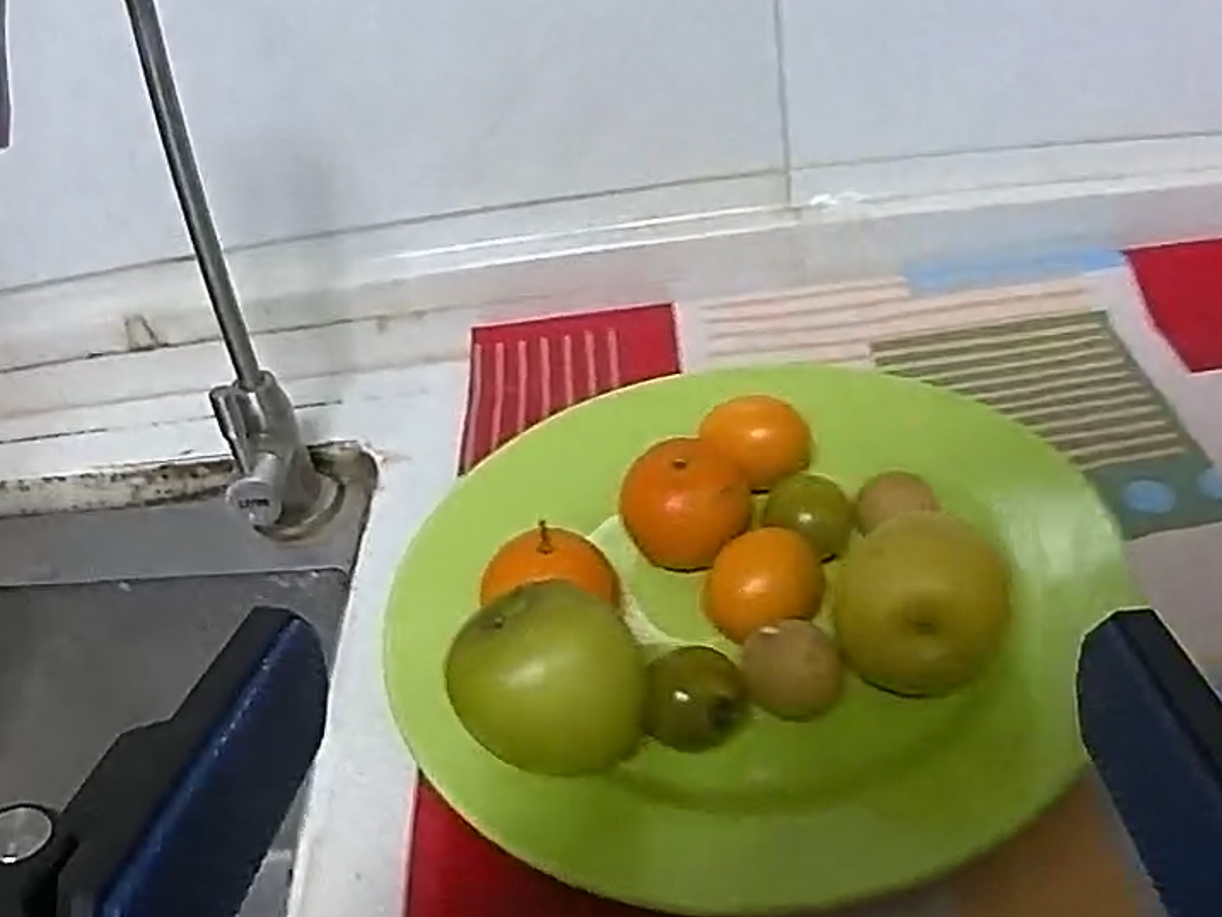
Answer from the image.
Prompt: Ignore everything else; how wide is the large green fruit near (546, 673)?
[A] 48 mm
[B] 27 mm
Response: A

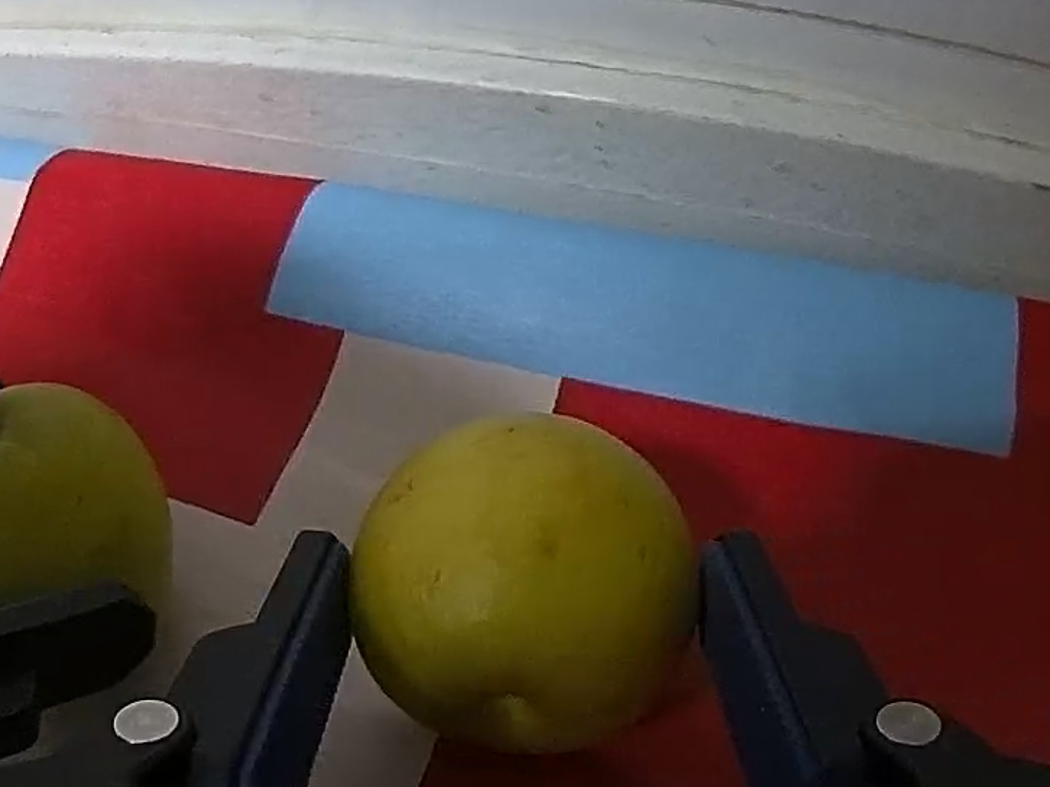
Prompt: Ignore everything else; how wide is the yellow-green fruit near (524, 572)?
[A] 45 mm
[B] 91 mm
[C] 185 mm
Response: A

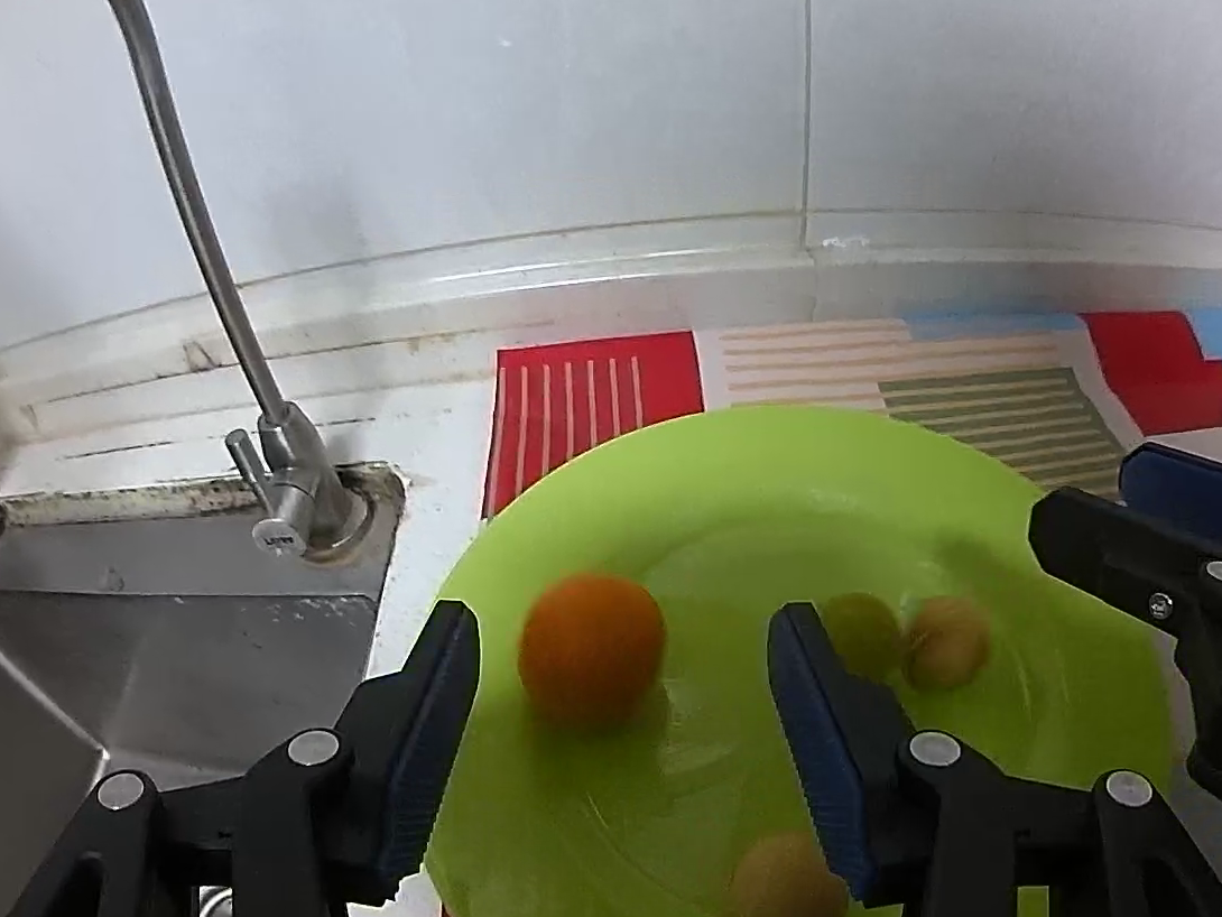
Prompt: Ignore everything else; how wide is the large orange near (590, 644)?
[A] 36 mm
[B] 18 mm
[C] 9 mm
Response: A

